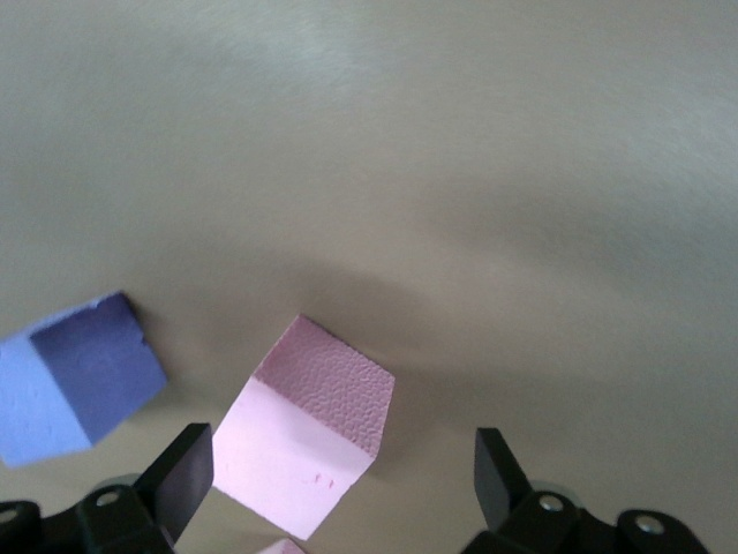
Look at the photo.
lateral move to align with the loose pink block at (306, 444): 1.7cm left
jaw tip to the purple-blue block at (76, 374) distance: 13.9cm
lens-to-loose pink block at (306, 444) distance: 18.2cm
